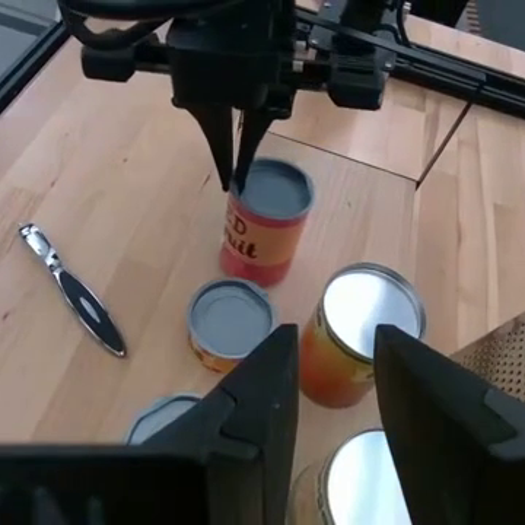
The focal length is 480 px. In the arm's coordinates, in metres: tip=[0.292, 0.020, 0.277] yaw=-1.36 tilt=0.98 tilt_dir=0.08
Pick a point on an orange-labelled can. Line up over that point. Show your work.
Orange-labelled can: at (371, 299)
Going straight down, the gripper lands at: (224, 514)
Error right in the image: about 0.071 m
Error up in the image: about 0.107 m
Image right, in the arm's axes = (cos(yaw), sin(yaw)) = (cos(-1.36), sin(-1.36)) = (0.209, -0.978)
Image up, in the arm's axes = (-sin(yaw), cos(yaw)) = (0.978, 0.209)
Move = error right * image right + error up * image up = 0.071 * (0.209, -0.978) + 0.107 * (0.978, 0.209) = (0.119, -0.047) m
Goal = tip + move = (0.292, 0.020) + (0.119, -0.047) = (0.411, -0.027) m
Distance to move = sqrt(0.119^2 + (-0.047)^2) = 0.128 m
Lined up before the move (within 0.02 m)? 0.128 >= 0.02, so no
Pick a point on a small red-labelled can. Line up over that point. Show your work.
Small red-labelled can: at (267, 210)
Going straight down, the gripper lands at: (224, 514)
Error right in the image: about 0.005 m
Error up in the image: about 0.182 m
Image right, in the arm's axes = (cos(yaw), sin(yaw)) = (cos(-1.36), sin(-1.36)) = (0.209, -0.978)
Image up, in the arm's axes = (-sin(yaw), cos(yaw)) = (0.978, 0.209)
Move = error right * image right + error up * image up = 0.005 * (0.209, -0.978) + 0.182 * (0.978, 0.209) = (0.179, 0.033) m
Goal = tip + move = (0.292, 0.020) + (0.179, 0.033) = (0.471, 0.053) m
Distance to move = sqrt(0.179^2 + 0.033^2) = 0.182 m
Lined up before the move (within 0.02 m)? 0.182 >= 0.02, so no
